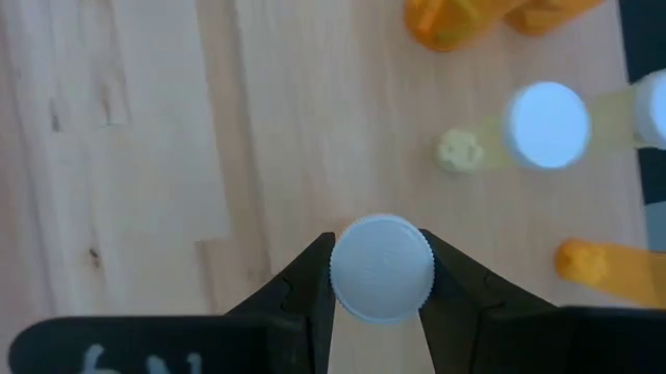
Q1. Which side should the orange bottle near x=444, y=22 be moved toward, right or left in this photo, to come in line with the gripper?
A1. Left.

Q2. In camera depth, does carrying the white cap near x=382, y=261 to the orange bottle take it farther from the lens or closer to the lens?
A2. Farther.

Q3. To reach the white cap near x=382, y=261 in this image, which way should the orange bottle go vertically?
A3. Down.

